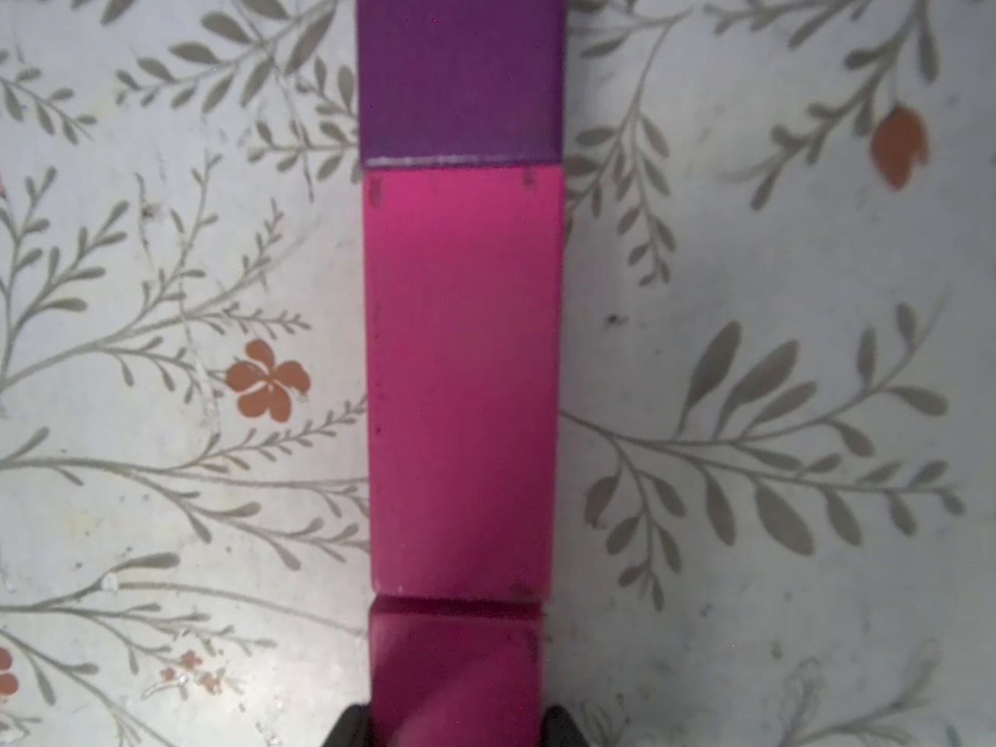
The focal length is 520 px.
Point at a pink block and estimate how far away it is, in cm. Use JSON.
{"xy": [465, 379], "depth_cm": 7.7}
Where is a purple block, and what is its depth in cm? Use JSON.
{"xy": [461, 75], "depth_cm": 7.0}
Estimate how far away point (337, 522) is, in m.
0.098
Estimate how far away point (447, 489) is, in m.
0.080
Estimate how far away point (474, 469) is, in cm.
7.9
